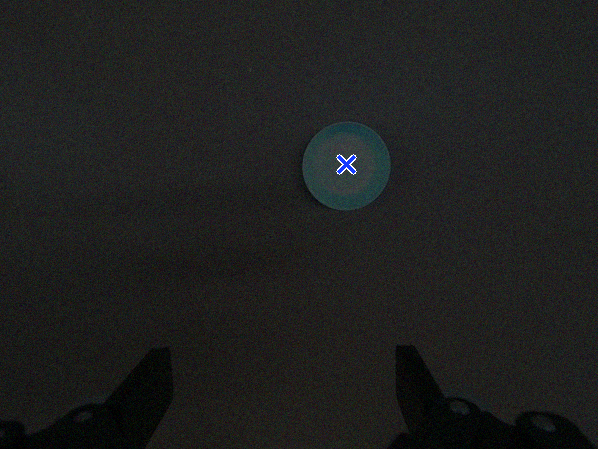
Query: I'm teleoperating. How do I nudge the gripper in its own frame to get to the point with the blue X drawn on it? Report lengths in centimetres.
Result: right by 6.9 centimetres, up by 8.5 centimetres, forward by 40.2 centimetres
